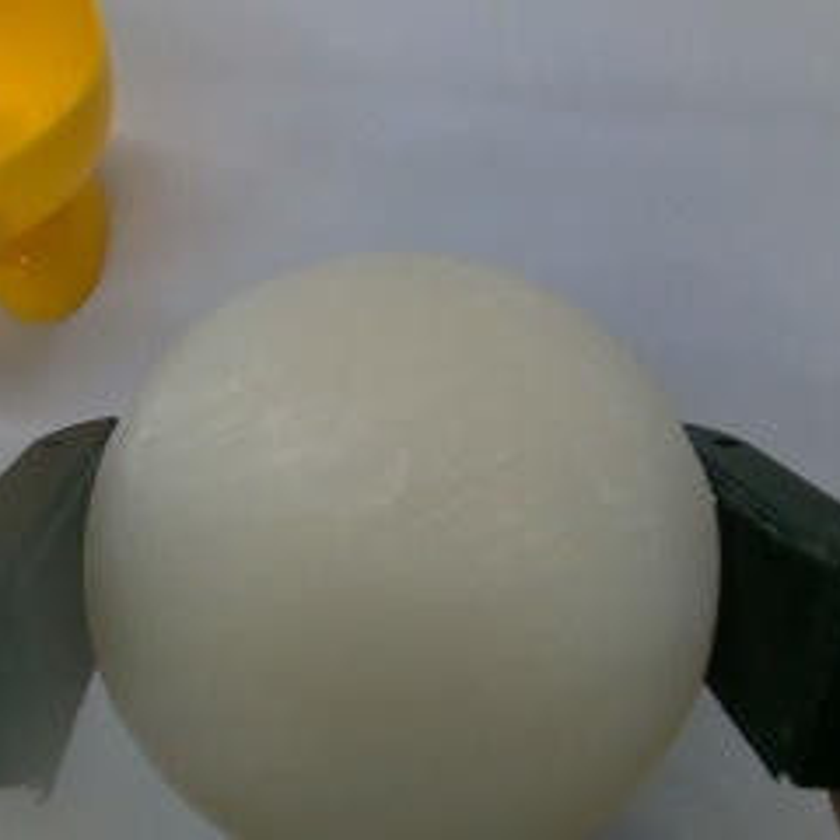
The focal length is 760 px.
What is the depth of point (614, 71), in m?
0.178
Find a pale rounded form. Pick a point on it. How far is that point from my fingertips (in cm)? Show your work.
Where the fingertips would meet: pixel (374, 463), depth: about 11.2 cm
Pale rounded form: pixel (404, 526), depth: about 6.8 cm
Ahead = object depth - fingertip depth = 6.8 - 11.2 = -4.4 cm
Right of the fingertips: about -0.1 cm
Down from the fingertips: about 0.3 cm
Distance = sqrt(ahead^2 + right^2 + down^2) = sqrt((-4.4)^2 + (-0.1)^2 + 0.3^2) = 4.4 cm
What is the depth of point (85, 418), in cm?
16.9
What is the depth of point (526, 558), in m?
0.068
